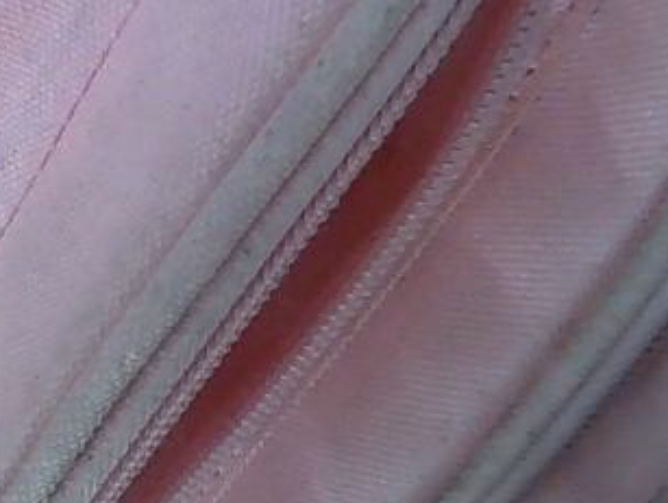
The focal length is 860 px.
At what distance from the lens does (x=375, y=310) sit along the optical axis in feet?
0.33

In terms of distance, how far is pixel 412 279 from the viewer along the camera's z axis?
3.91 inches

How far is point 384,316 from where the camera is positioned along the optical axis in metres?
0.10

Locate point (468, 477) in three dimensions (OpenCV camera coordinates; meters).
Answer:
(0.015, 0.026, 0.097)

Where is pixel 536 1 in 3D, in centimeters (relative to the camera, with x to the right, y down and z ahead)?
(2.0, -2.4, 8.8)

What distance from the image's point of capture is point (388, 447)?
10.0 cm

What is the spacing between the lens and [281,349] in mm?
101

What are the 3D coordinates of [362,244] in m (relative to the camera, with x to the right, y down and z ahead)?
(0.003, -0.001, 0.096)

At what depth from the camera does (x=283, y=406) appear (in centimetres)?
10.4

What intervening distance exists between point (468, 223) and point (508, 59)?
0.02 metres

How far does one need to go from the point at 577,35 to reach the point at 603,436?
0.04m

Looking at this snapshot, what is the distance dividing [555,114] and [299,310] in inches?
1.37

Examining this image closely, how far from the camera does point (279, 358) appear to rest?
10.1 centimetres

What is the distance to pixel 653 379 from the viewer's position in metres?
0.10

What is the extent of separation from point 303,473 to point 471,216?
0.04m

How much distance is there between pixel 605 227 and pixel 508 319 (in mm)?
14

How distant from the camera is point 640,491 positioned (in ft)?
0.32
